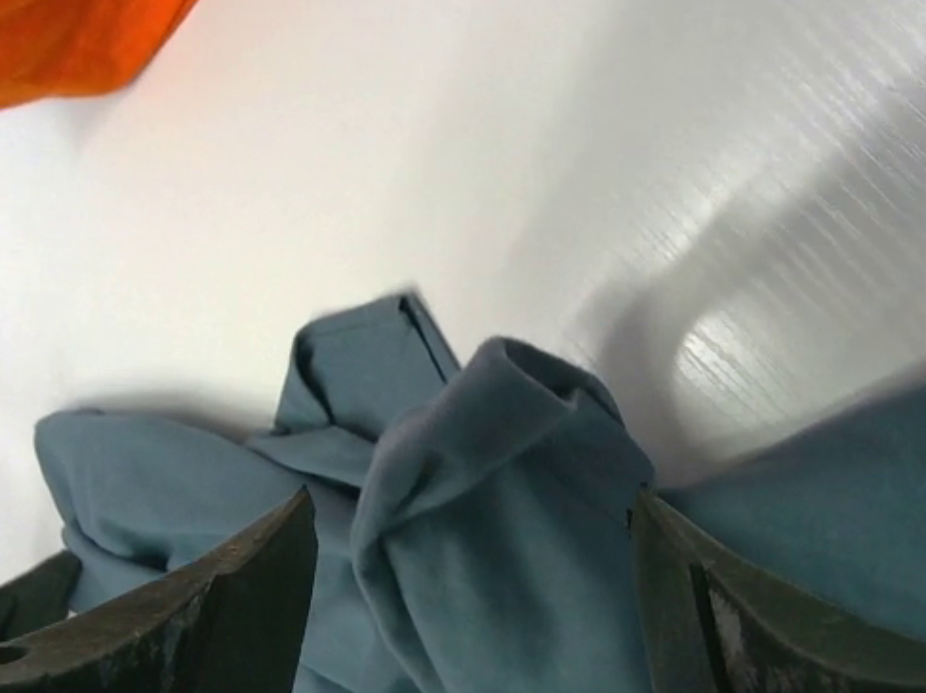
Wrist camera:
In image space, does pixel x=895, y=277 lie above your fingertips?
Yes.
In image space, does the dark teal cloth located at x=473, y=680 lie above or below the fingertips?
Below.
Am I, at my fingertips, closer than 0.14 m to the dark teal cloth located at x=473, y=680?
Yes.
